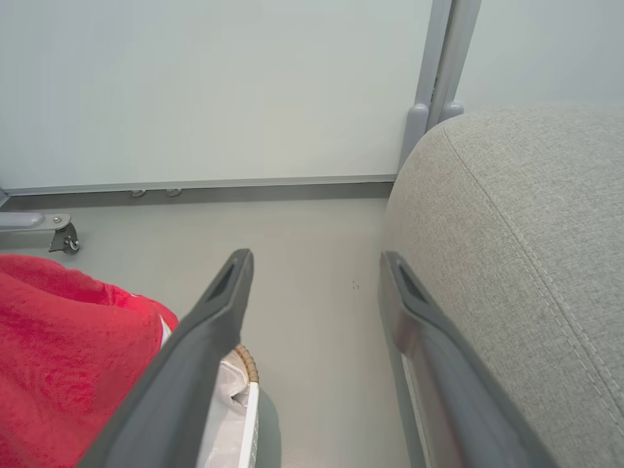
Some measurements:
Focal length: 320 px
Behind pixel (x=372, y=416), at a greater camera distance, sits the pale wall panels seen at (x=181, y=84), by 174mm.
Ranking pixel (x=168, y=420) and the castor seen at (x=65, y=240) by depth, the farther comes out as the castor seen at (x=65, y=240).
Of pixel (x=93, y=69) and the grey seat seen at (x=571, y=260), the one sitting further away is pixel (x=93, y=69).
